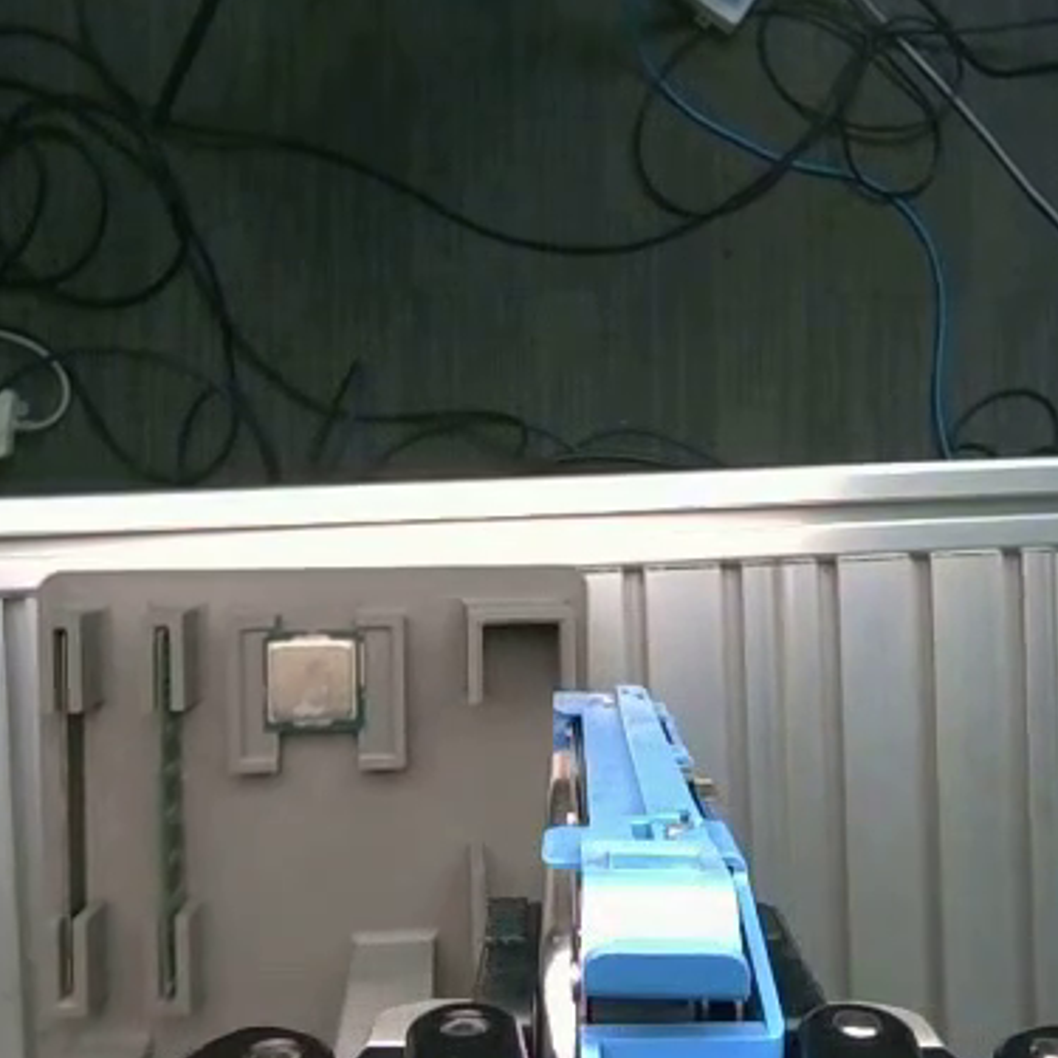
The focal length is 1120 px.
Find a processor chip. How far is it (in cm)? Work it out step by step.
Position in the image: (308, 678)
Endpoints: (313, 633), (313, 729)
Apparent span = 729 - 633 = 96 px
True span ≈ 3.6 cm
Distance from the camera = focal length * true span / apparent span = 1120 * 3.6 / 96 = 42.0 cm
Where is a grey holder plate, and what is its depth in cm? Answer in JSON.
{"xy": [125, 678], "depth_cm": 41.6}
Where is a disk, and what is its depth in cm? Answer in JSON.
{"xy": [641, 881], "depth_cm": 12.6}
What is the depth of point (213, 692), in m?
0.419
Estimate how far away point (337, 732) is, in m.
0.422
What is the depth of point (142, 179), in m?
1.239
